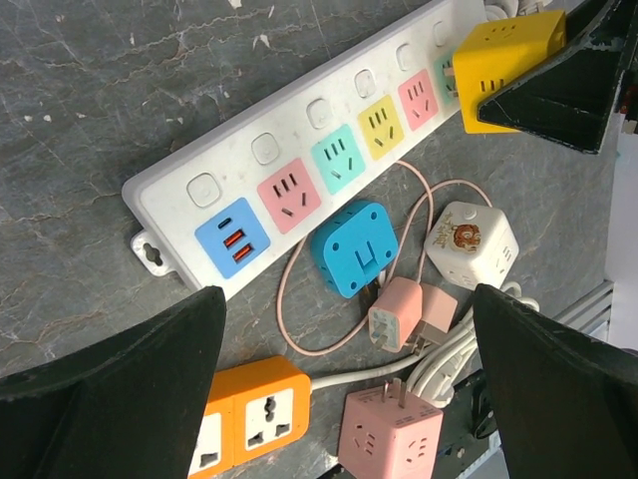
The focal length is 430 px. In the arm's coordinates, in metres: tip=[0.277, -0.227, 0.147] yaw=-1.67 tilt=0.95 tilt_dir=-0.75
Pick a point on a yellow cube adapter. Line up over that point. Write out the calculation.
Yellow cube adapter: at (505, 47)
Where the gripper would land: (219, 248)
Gap right in the image ≈ 0.159 m
Gap up in the image ≈ 0.114 m
Image right, in the arm's axes = (cos(yaw), sin(yaw)) = (cos(-1.67), sin(-1.67)) = (-0.099, -0.995)
Image up, in the arm's axes = (-sin(yaw), cos(yaw)) = (0.995, -0.099)
Move = gap right × image right + gap up × image up = 0.159 × (-0.099, -0.995) + 0.114 × (0.995, -0.099) = (0.098, -0.169) m
Goal = tip + move = (0.277, -0.227) + (0.098, -0.169) = (0.375, -0.396) m
Length of the move = √(0.098² + (-0.169)²) = 0.195 m
Lined up to begin with (within 0.02 m)? 0.195 ≥ 0.02, so no
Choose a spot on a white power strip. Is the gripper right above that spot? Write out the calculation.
White power strip: at (229, 200)
Where the gripper would land: (219, 248)
Gap right in the image ≈ 0.007 m
Gap up in the image ≈ 0.026 m
Image right, in the arm's axes = (cos(yaw), sin(yaw)) = (cos(-1.67), sin(-1.67)) = (-0.099, -0.995)
Image up, in the arm's axes = (-sin(yaw), cos(yaw)) = (0.995, -0.099)
Move = gap right × image right + gap up × image up = 0.007 × (-0.099, -0.995) + 0.026 × (0.995, -0.099) = (0.025, -0.010) m
Goal = tip + move = (0.277, -0.227) + (0.025, -0.010) = (0.302, -0.237) m
Length of the move = √(0.025² + (-0.010)²) = 0.027 m
Lined up (within 0.02 m)? 0.027 ≥ 0.02, so no
